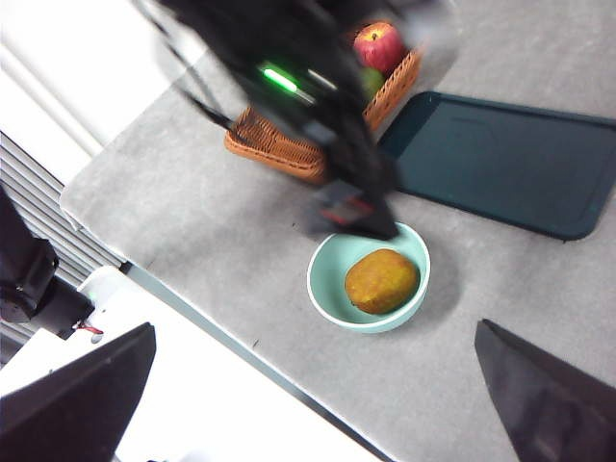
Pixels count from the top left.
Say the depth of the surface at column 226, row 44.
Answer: 26.2 cm
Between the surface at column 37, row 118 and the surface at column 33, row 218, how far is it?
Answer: 32.9 cm
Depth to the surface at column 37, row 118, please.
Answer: 133.9 cm
